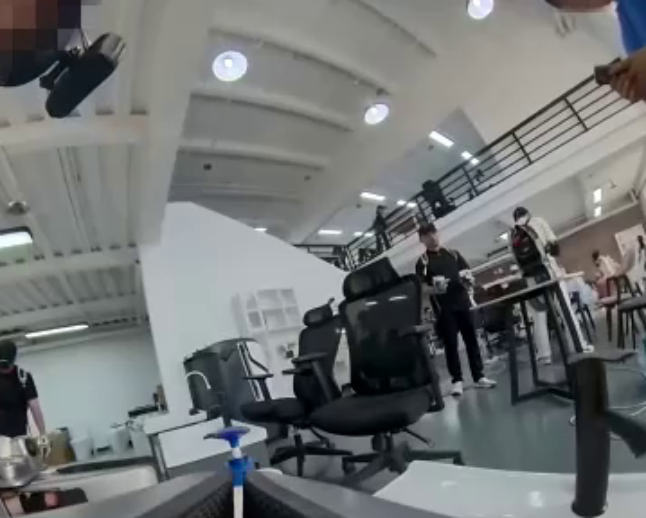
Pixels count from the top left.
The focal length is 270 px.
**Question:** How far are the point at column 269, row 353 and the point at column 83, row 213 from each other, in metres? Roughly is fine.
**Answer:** Approximately 3.0 meters

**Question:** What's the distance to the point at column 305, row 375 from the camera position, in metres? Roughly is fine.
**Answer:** Approximately 1.4 meters

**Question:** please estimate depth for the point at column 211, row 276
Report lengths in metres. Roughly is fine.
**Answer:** Approximately 3.8 meters

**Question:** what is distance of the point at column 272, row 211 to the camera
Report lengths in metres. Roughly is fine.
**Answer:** Approximately 9.1 meters

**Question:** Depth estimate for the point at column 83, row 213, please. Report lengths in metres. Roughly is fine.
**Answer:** Approximately 2.1 meters

